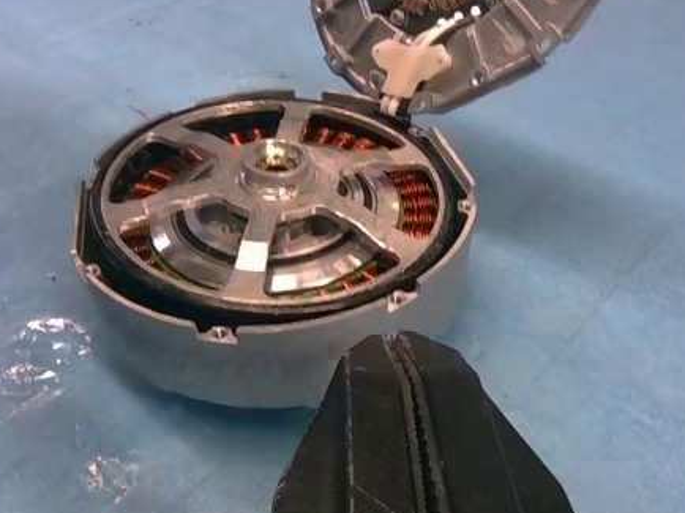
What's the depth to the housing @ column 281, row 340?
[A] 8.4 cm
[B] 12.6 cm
B
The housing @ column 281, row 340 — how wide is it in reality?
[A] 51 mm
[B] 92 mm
B
